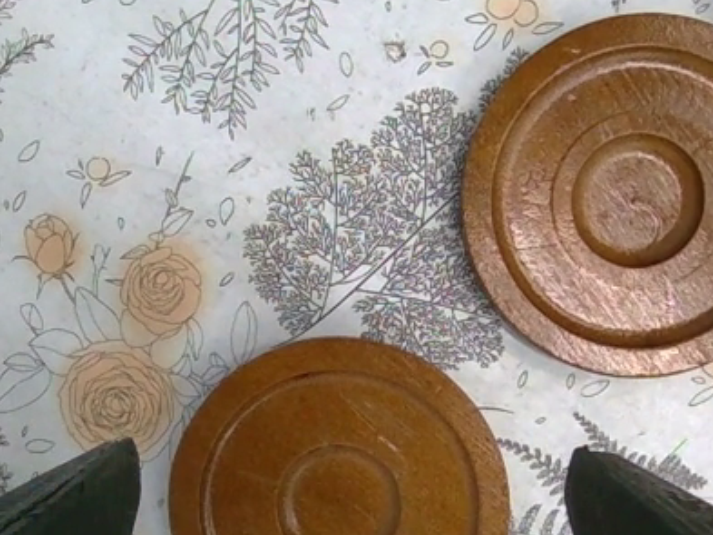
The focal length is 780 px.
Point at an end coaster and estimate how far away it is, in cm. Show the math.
Pixel: (340, 483)
Endpoints: (171, 504), (507, 504)
Apparent size = 507 - 171 = 336 px
Physical size ≈ 10.8 cm
Depth = focal length · physical size / apparent size = 780 · 10.8 / 336 = 25.1 cm
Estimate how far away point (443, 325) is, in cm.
25.4
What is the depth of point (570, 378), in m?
0.25
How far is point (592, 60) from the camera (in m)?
0.23
